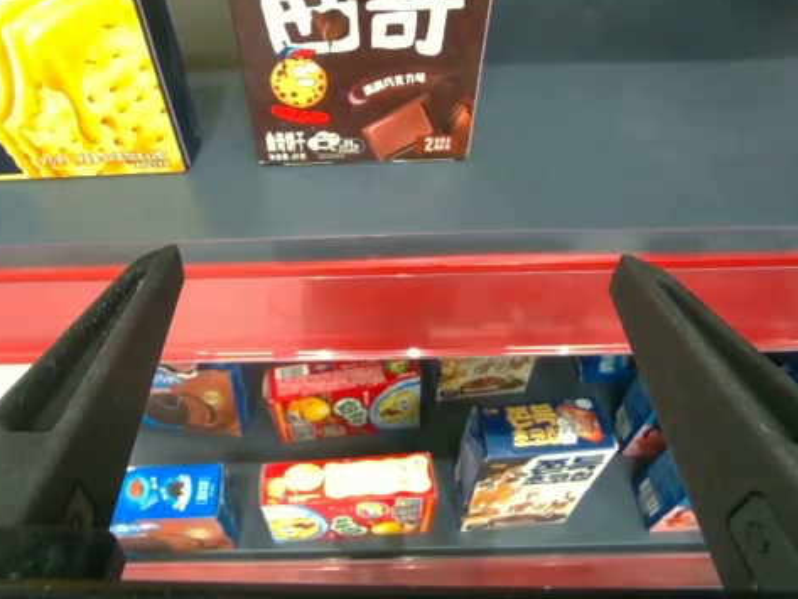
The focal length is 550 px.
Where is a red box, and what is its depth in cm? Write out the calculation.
Position in the image: (355, 496)
Opposite edges: (262, 503), (436, 491)
Span in the image = sqrt((436 - 262)**2 + (503 - 491)**2) = 174 px
Actual span ~ 15.5 cm
Depth = focal length * actual span / span in the image = 550 * 15.5 / 174 = 49.0 cm
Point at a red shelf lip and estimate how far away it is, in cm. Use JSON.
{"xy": [515, 302], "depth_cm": 20.7}
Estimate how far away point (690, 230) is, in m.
0.208
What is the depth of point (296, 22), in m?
0.190
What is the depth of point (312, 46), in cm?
19.6
